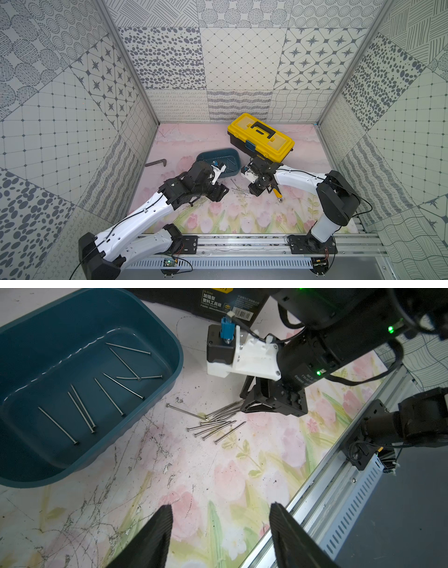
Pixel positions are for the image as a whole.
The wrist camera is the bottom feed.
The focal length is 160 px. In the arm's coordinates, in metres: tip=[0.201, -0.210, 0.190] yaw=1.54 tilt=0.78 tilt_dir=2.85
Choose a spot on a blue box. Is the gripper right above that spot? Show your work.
Blue box: pixel (48, 324)
Where the gripper would land: (194, 487)
Error right in the image ≈ -0.200 m
Error up in the image ≈ 0.194 m
Image right, in the arm's axes = (cos(yaw), sin(yaw)) = (cos(1.54), sin(1.54)) = (0.031, 1.000)
Image up, in the arm's axes = (-sin(yaw), cos(yaw)) = (-1.000, 0.031)
Move = error right × image right + error up × image up = -0.200 × (0.031, 1.000) + 0.194 × (-1.000, 0.031) = (-0.200, -0.194) m
Target = tip + move = (0.201, -0.210) + (-0.200, -0.194) = (0.001, -0.404) m
Distance to move = √((-0.200)² + (-0.194)²) = 0.279 m
Lined up (within 0.02 m)? 0.279 ≥ 0.02, so no
